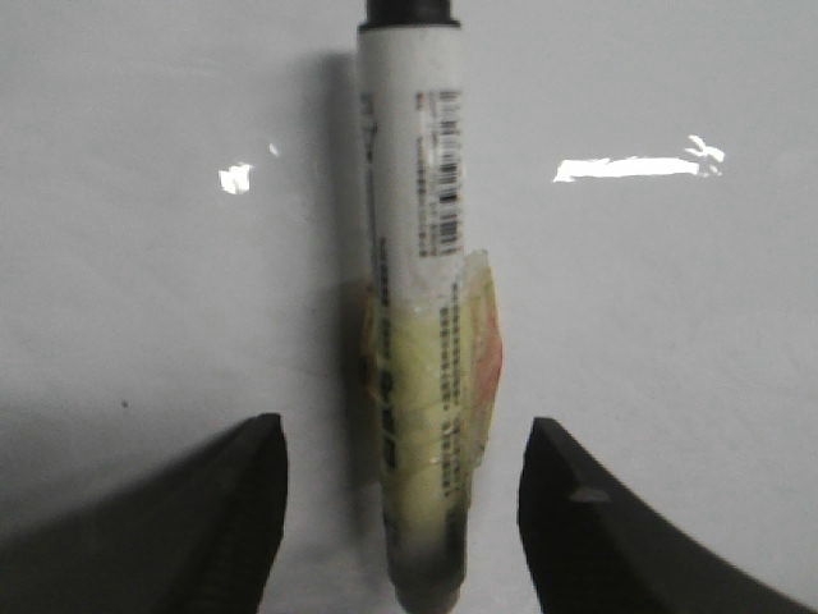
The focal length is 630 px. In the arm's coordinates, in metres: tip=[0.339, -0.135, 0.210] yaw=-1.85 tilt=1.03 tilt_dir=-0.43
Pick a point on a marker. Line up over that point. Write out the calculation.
Marker: at (432, 293)
Spot straight below the gripper: (407, 460)
Error right in the image ~ -0.005 m (as if seen from straight overhead; perspective puts the point's pixel right of the landing spot)
Error up in the image ~ 0.014 m
Image right, in the arm's axes = (cos(yaw), sin(yaw)) = (cos(-1.85), sin(-1.85)) = (-0.276, -0.961)
Image up, in the arm's axes = (-sin(yaw), cos(yaw)) = (0.961, -0.276)
Move = error right * image right + error up * image up = -0.005 * (-0.276, -0.961) + 0.014 * (0.961, -0.276) = (0.015, 0.001) m
New position = tip + move = (0.339, -0.135) + (0.015, 0.001) = (0.354, -0.134) m
Distance to move = sqrt(0.015**2 + 0.001**2) = 0.015 m
Lined up before the move (within 0.02 m)? 0.015 < 0.02, so yes
